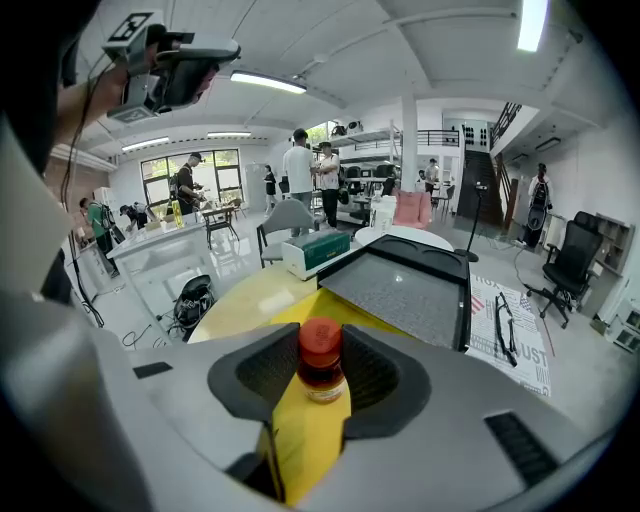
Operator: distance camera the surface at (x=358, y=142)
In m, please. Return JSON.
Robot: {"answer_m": 2.89}
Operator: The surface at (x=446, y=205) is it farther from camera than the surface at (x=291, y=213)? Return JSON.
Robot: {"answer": true}
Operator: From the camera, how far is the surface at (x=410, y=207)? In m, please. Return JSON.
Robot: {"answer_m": 2.15}
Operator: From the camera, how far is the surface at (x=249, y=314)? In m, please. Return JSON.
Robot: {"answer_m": 0.25}
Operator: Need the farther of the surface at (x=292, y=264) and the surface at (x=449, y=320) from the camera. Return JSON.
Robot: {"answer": "surface at (x=292, y=264)"}
